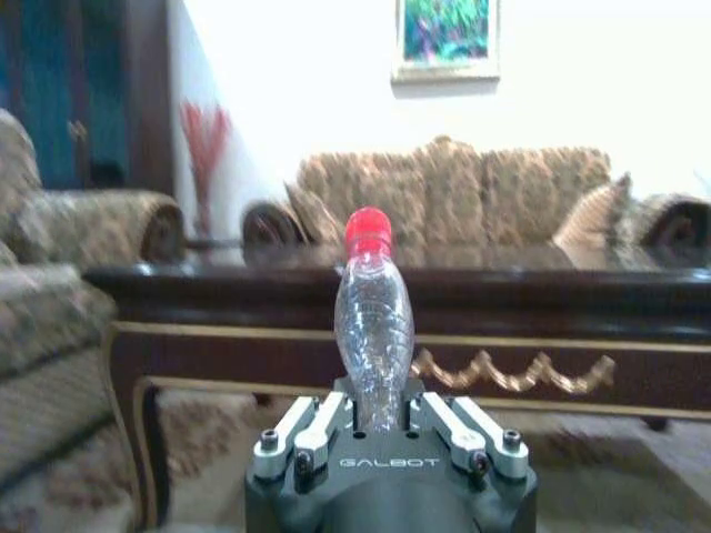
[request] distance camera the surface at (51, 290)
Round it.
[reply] roughly 104 cm
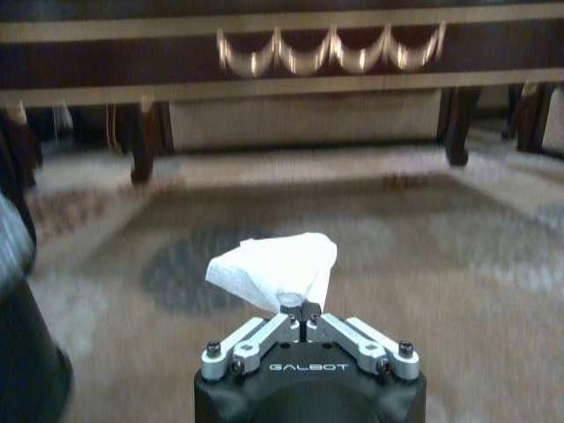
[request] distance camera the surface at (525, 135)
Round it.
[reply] roughly 150 cm
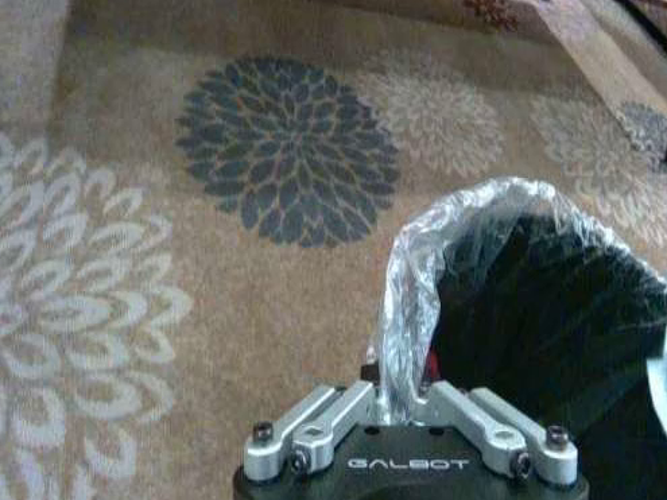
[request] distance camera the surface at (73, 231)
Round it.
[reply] roughly 56 cm
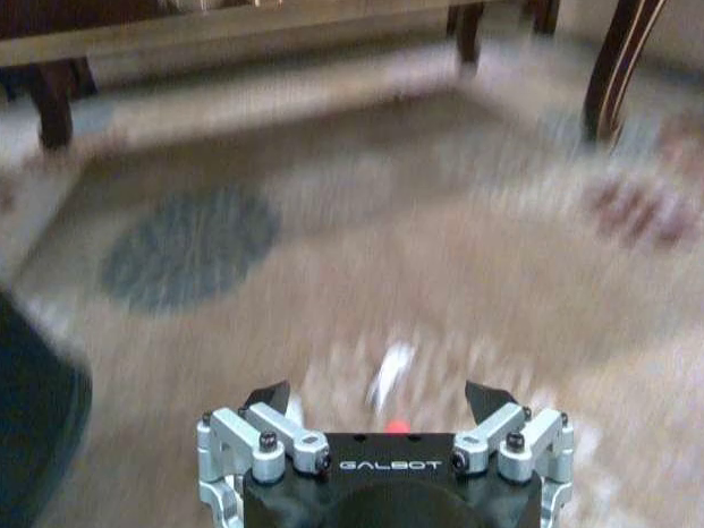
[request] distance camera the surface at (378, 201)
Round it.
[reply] roughly 75 cm
